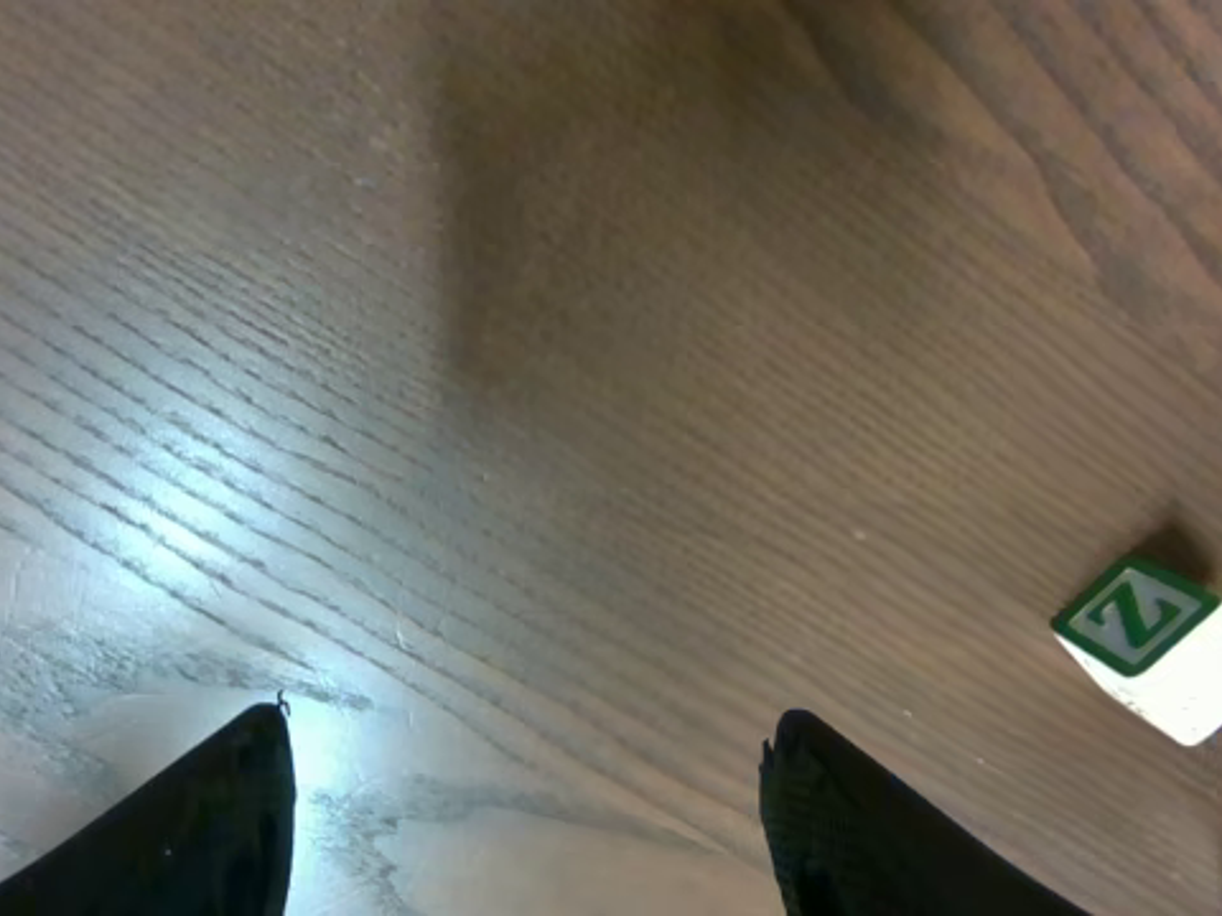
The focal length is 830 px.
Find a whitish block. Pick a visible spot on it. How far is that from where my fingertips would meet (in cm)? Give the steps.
Where the fingertips would meet: pixel (522, 752), depth: about 9.5 cm
Whitish block: pixel (1162, 639), depth: about 20.4 cm
Forward = object depth - fingertip depth = 20.4 - 9.5 = 10.9 cm
Right of the fingertips: about 15.9 cm
Down from the fingertips: about 1.1 cm
Distance = sqrt(forward^2 + right^2 + down^2) = sqrt(10.9^2 + 15.9^2 + 1.1^2) = 19.3 cm
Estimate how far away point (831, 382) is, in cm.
20.1
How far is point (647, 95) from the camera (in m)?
0.178
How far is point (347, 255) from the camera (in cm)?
17.8
